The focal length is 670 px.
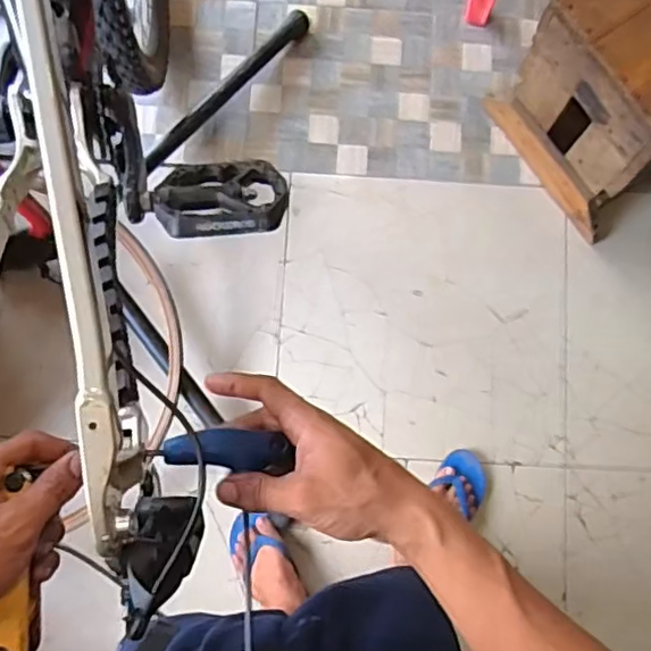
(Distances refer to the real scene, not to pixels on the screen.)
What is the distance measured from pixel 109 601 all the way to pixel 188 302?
0.606 metres

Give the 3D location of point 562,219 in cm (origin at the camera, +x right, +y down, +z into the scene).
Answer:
(50.0, -22.2, 141.5)

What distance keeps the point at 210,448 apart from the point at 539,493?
1033mm

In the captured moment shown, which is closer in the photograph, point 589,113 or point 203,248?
point 589,113

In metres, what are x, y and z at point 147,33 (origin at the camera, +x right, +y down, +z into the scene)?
(-0.346, -0.566, 1.342)

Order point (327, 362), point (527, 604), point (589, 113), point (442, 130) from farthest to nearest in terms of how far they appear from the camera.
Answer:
point (442, 130) → point (327, 362) → point (589, 113) → point (527, 604)

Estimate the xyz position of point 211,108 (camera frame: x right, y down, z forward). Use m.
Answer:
(-0.223, -0.427, 1.352)

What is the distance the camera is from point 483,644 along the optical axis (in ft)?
1.285

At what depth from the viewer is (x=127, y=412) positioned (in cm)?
45.6

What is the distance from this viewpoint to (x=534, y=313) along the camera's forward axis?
1401 mm

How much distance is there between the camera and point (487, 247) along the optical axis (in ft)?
4.692

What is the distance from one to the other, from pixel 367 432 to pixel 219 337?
35.1cm

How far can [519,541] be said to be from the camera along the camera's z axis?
129.2 cm

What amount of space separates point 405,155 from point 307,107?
240 mm

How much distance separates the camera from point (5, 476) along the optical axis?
0.423m

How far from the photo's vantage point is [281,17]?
4.934 feet

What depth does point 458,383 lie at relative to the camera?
4.486 feet

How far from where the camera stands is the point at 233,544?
1263 mm

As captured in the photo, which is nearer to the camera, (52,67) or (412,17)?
(52,67)

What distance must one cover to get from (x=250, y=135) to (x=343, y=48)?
283mm

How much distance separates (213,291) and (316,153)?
0.367 m

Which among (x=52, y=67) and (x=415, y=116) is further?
(x=415, y=116)

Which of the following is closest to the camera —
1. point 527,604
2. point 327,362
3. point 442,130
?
point 527,604
